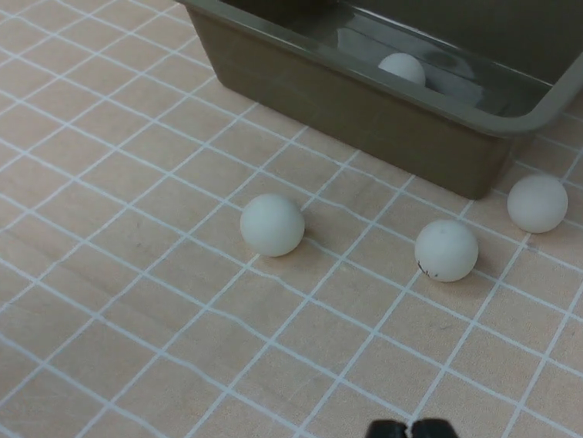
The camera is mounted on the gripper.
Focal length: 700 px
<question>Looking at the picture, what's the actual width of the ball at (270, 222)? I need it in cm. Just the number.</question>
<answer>4.0</answer>
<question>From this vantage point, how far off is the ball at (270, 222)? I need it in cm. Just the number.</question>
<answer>42.6</answer>
